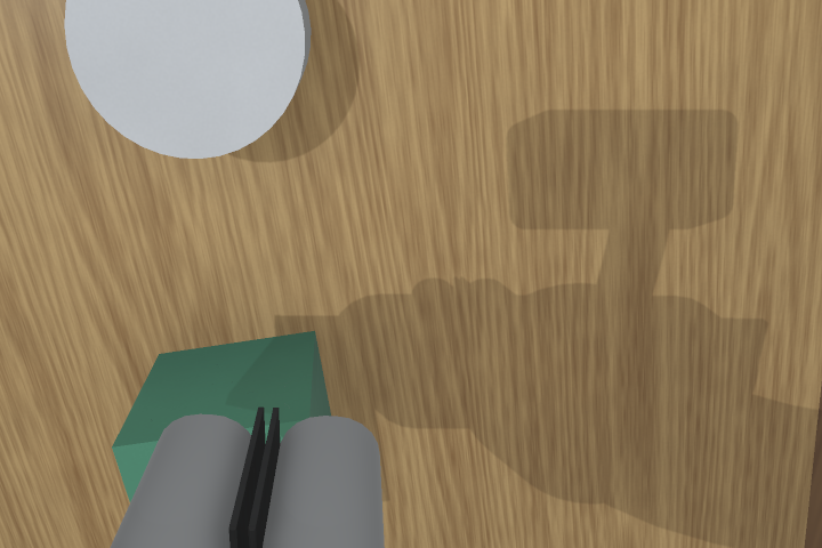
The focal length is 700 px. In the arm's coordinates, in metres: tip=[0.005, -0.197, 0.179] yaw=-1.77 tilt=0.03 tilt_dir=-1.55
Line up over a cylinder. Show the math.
Cylinder: at (188, 69)
Spot straight below the gripper: (308, 189)
Gap right in the image ≈ -0.024 m
Gap up in the image ≈ 0.037 m
Image right, in the arm's axes = (cos(yaw), sin(yaw)) = (cos(-1.77), sin(-1.77)) = (-0.198, -0.980)
Image up, in the arm's axes = (-sin(yaw), cos(yaw)) = (0.980, -0.198)
Move = gap right × image right + gap up × image up = -0.024 × (-0.198, -0.980) + 0.037 × (0.980, -0.198) = (0.041, 0.016) m
New position = tip + move = (0.005, -0.197) + (0.041, 0.016) = (0.046, -0.181) m
Length of the move = √(0.041² + 0.016²) = 0.044 m
Lined up already (within 0.02 m)? 0.044 ≥ 0.02, so no
